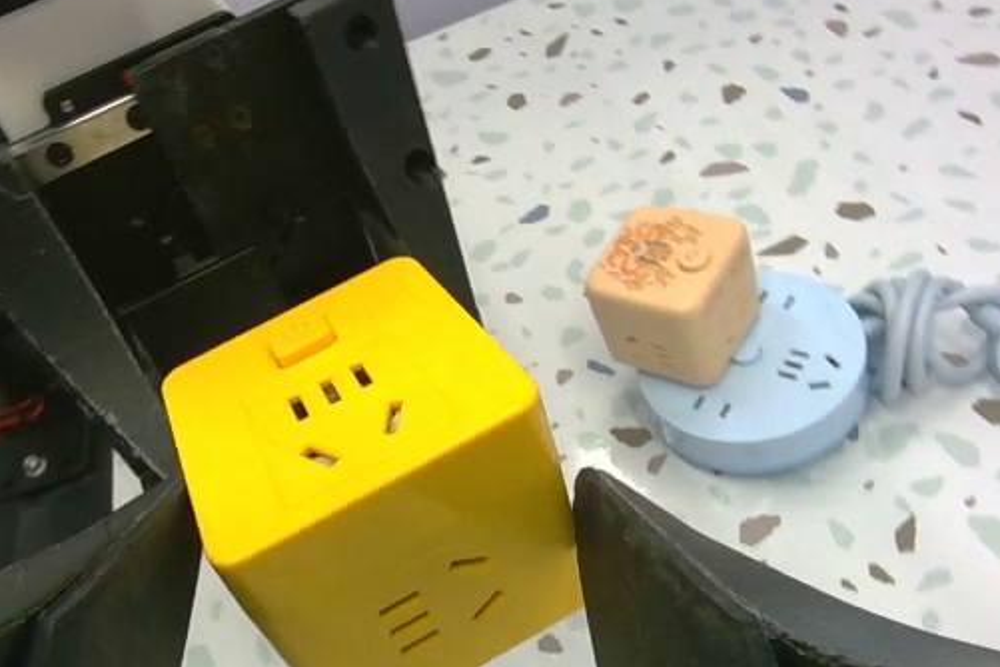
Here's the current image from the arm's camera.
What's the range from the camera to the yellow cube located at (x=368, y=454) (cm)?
It's 12.3 centimetres away.
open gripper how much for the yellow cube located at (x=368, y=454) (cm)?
Around 5.5 centimetres, I'd say.
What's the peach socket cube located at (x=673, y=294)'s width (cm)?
I'd say 8.1 centimetres.
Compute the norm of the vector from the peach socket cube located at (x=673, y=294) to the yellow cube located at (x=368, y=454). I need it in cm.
Approximately 24.3 centimetres.
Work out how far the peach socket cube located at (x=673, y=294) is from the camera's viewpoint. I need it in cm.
That's 32.8 centimetres.
